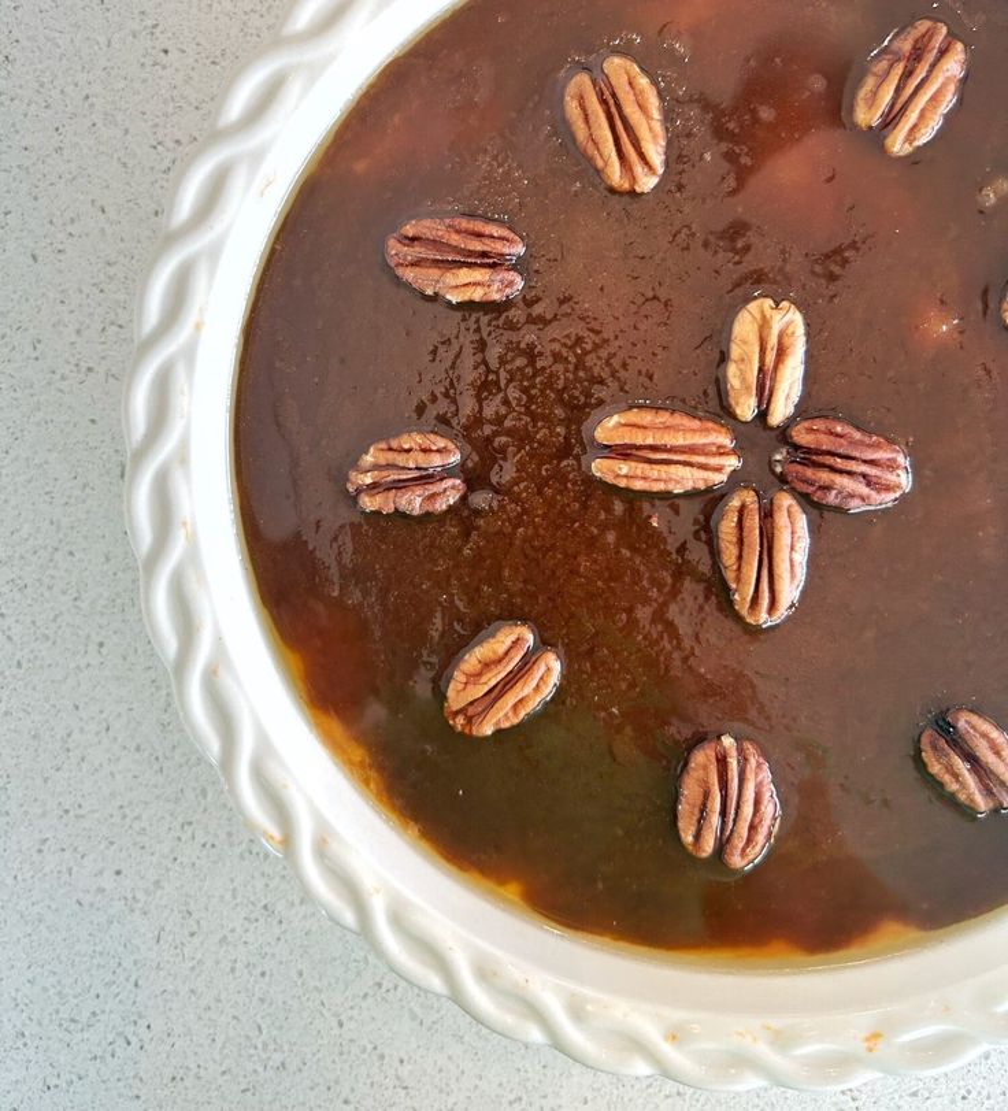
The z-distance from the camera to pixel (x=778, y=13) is 324 millimetres.
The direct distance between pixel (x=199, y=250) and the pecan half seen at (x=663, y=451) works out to 112 millimetres.
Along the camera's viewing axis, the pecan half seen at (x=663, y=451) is 325 millimetres out.
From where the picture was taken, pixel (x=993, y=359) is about 326 millimetres away.
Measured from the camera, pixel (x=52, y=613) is 367 millimetres away.
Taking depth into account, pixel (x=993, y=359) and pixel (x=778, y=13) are 90 millimetres apart.
